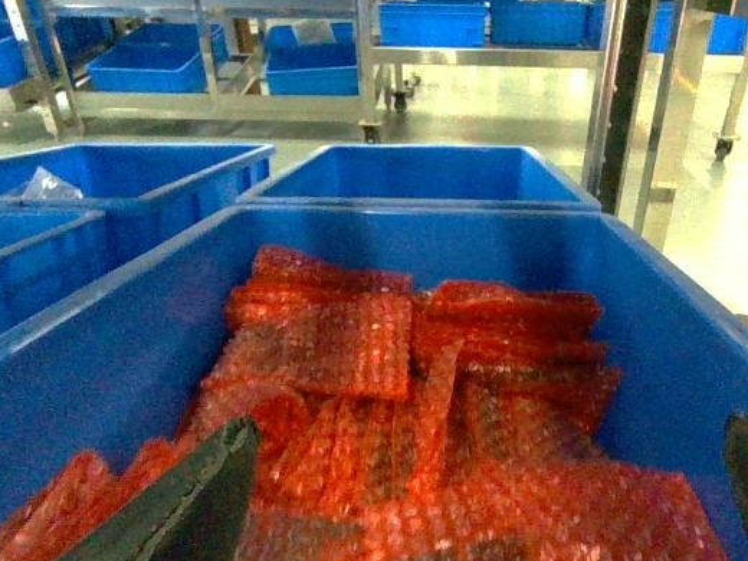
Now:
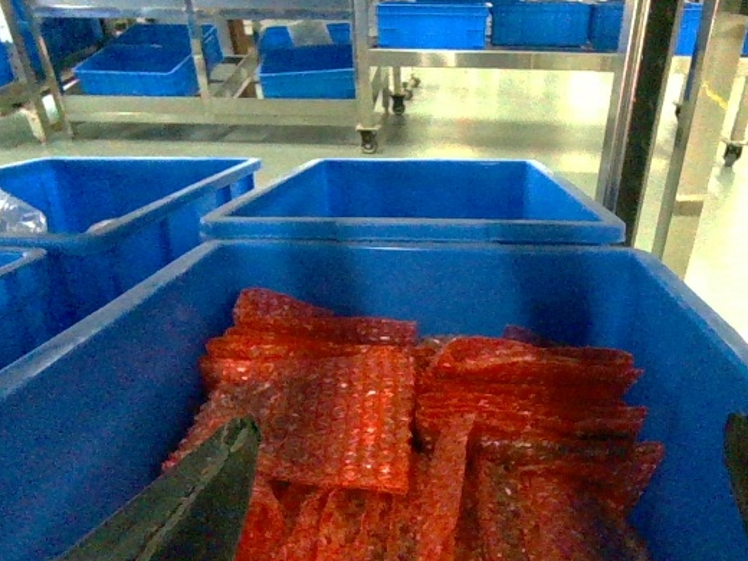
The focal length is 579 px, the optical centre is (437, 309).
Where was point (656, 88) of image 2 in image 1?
[633, 81]
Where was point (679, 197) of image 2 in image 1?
[655, 184]
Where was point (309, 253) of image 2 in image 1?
[323, 218]
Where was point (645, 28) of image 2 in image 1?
[622, 25]
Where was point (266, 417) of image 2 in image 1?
[286, 348]
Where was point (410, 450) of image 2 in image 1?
[409, 370]
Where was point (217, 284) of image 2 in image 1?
[243, 242]
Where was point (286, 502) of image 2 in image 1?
[309, 403]
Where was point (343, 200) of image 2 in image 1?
[352, 183]
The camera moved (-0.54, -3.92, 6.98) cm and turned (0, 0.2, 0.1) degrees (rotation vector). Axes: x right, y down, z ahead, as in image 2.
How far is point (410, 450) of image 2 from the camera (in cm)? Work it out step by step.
Match in image 1: (409, 370)
Lens distortion: small
Without the rotation = (409, 370) rotated by (0, -0.2, -0.1) degrees = (407, 370)
Parallax in y = 370 - 450 = -80 px
Pixels from centre = 370 - 309 = 61 px
Depth = (focal length × move down - pixels from centre × move ahead) / parallax = (579 × (-3.92) - 61 × 6.98) / (-80) = (-2269.68 - 425.78) / (-80) = -2695.46 / (-80) = 33.7 cm
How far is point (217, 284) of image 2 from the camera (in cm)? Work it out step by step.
Match in image 1: (243, 242)
Lens distortion: small
Without the rotation = (243, 242) rotated by (0, -0.2, -0.1) degrees = (241, 242)
Parallax in y = 242 - 284 = -42 px
Pixels from centre = 242 - 309 = -67 px
Depth = (focal length × move down - pixels from centre × move ahead) / parallax = (579 × (-3.92) - (-67) × 6.98) / (-42) = (-2269.68 - (-467.66)) / (-42) = -1802.02 / (-42) = 42.9 cm
